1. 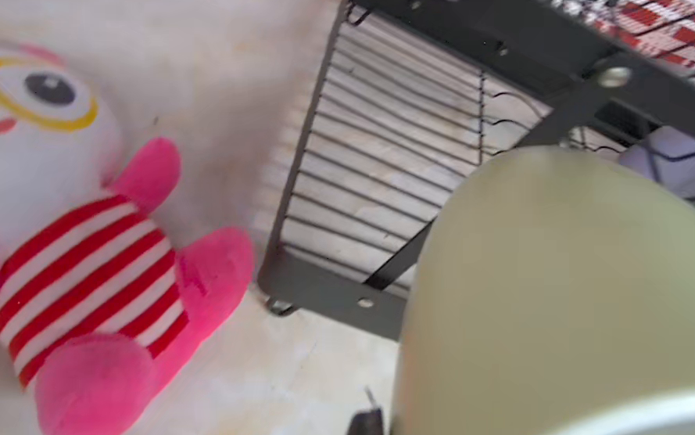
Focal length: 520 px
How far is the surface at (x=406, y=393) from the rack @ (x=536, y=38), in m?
~0.112 metres
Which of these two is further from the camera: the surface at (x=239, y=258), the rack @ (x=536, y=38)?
The surface at (x=239, y=258) lies farther out.
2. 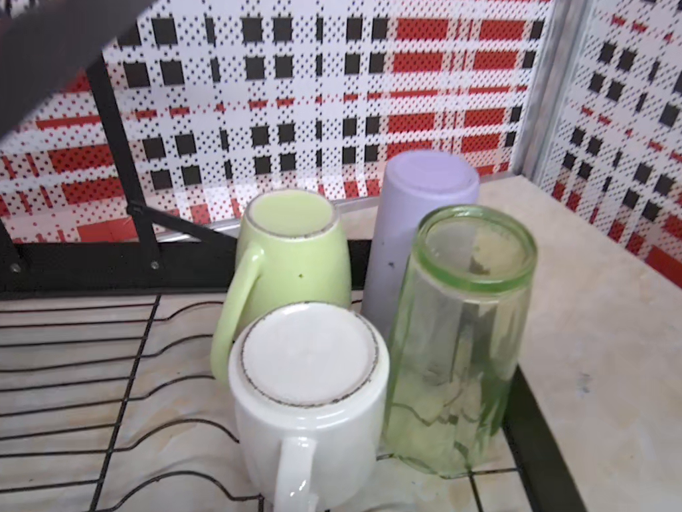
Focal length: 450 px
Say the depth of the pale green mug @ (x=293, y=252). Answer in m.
Maybe 0.272 metres.
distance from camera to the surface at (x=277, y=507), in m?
That's 0.197 metres.
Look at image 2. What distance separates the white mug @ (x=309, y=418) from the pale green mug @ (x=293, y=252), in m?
Close to 0.100 metres.
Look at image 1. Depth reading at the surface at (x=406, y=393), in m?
That's 0.092 metres.
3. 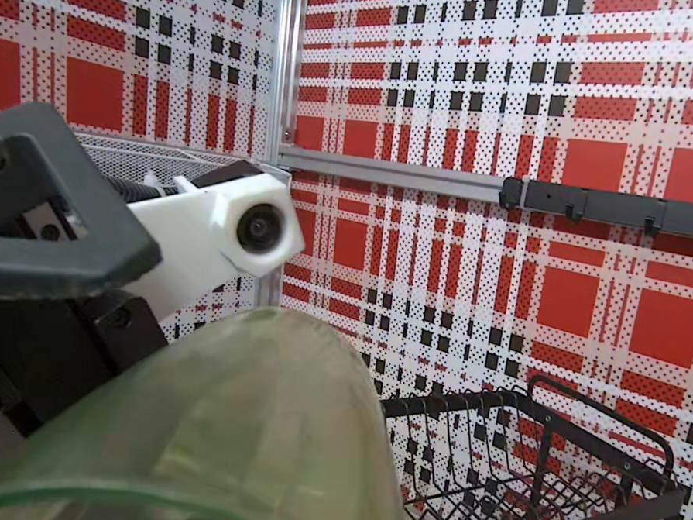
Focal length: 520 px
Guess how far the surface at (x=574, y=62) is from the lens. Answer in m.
I'd say 0.603 metres.
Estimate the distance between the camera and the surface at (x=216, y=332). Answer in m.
It's about 0.125 metres away.
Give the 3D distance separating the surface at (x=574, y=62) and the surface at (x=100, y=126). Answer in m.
Close to 0.603 metres.
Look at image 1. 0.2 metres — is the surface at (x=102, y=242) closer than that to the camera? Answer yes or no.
no
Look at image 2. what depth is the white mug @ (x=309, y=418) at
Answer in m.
0.203 metres, roughly.
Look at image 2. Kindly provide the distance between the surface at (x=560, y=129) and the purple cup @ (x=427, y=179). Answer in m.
The distance is about 0.465 metres.
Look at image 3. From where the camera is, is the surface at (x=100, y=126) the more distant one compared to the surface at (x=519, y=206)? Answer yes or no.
yes
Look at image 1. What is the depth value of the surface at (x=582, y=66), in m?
It's roughly 0.160 metres from the lens.
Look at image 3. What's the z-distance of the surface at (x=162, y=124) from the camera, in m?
Depth: 0.807 metres.
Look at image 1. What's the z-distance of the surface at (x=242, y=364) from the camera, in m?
About 0.319 metres from the camera.
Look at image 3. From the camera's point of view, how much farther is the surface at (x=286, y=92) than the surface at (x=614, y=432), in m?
By about 0.342 metres.
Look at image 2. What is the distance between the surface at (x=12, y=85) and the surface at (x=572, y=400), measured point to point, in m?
About 0.376 metres, straight-line.
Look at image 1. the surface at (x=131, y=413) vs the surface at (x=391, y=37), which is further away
The surface at (x=391, y=37) is further.
